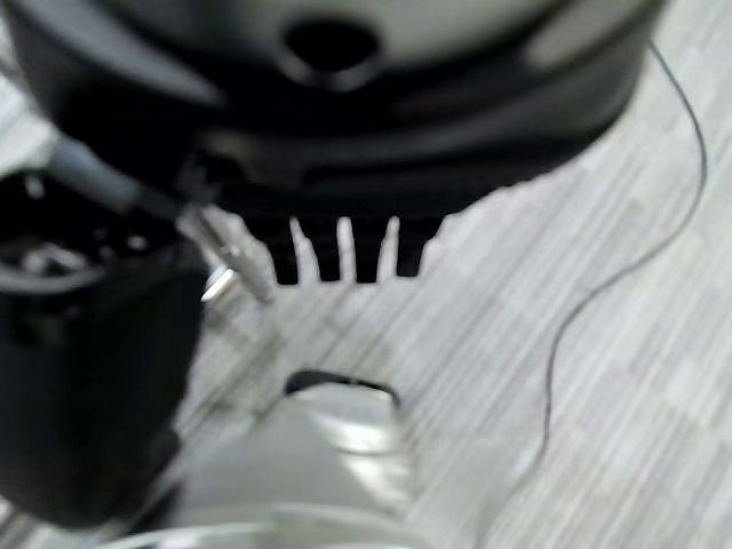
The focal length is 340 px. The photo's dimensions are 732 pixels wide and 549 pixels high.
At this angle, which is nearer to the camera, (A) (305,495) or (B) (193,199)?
(B) (193,199)

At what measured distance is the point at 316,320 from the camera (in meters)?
0.594

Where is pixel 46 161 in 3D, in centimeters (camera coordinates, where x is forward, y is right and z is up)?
(5.8, -5.4, 2.1)

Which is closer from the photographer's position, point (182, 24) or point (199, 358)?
point (182, 24)

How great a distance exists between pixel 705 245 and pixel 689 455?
39.3 cm

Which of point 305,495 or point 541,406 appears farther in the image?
point 541,406

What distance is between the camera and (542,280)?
631mm

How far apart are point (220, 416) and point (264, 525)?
520 millimetres

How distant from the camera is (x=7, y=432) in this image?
6.9 centimetres

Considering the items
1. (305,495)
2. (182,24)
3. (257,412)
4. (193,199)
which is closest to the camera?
(182,24)

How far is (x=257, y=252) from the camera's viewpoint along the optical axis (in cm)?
55.9

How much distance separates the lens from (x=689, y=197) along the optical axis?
2.256 ft

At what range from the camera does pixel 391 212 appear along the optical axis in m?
0.071

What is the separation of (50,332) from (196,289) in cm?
2.7

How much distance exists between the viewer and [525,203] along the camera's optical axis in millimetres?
670

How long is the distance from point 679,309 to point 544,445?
36.3 centimetres

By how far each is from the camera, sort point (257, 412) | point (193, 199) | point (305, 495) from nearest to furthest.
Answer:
point (193, 199)
point (305, 495)
point (257, 412)

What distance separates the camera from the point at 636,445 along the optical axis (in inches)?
22.31

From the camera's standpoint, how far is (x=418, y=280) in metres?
0.623

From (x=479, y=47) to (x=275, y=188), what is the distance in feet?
0.125

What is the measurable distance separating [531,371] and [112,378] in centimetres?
63.4

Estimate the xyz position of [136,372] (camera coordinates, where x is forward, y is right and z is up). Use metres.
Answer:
(0.070, -0.047, -0.018)

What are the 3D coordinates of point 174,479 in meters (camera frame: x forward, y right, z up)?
(0.116, -0.064, -0.065)
